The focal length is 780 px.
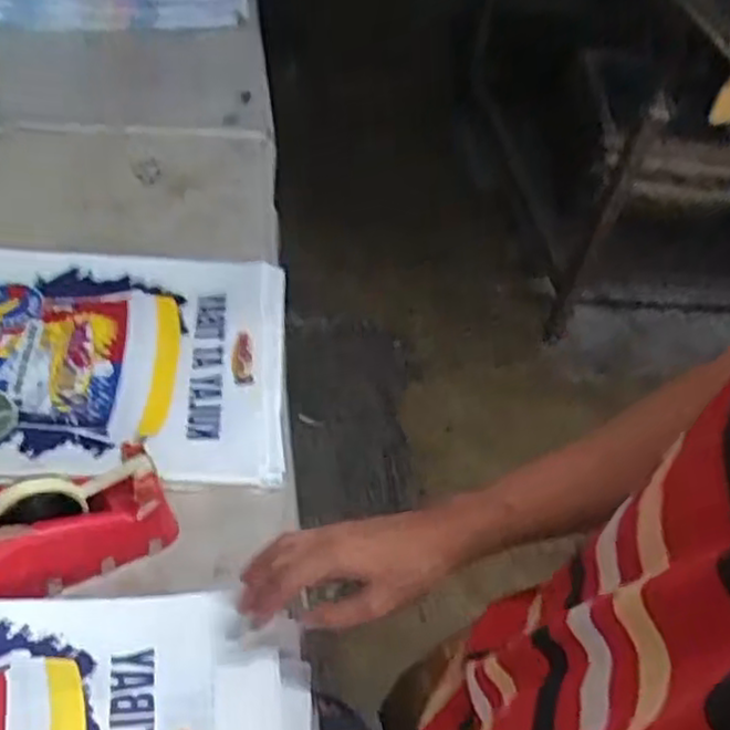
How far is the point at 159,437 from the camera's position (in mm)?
780

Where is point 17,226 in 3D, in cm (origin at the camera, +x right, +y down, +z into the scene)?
(-49.3, -19.5, 109.3)

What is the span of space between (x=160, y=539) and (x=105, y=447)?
0.435ft

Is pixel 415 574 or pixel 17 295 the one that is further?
pixel 17 295

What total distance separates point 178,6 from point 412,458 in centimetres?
97.0

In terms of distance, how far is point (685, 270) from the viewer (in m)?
2.253

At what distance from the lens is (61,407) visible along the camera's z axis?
80.5 cm

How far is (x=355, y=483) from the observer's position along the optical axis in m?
1.644

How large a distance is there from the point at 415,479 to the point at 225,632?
3.535ft

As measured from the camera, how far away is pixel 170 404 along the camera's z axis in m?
0.818

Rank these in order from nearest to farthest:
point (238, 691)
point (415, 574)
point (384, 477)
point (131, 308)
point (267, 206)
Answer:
point (415, 574) → point (238, 691) → point (131, 308) → point (267, 206) → point (384, 477)

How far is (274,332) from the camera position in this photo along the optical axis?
0.886 metres

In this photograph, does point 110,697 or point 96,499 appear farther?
point 96,499

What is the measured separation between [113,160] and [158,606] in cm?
72.8

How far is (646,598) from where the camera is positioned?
0.351m

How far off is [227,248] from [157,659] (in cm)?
68.7

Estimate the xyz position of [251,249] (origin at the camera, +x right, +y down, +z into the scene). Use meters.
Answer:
(-0.169, -0.166, 1.164)

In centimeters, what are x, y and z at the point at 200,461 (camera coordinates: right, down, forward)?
(-16.6, 9.8, 77.0)

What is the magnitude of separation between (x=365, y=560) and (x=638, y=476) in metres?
0.195

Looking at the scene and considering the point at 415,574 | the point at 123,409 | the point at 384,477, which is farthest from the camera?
the point at 384,477

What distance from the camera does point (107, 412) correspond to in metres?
0.803

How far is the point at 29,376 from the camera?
0.831m

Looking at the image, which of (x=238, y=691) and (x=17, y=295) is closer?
(x=238, y=691)
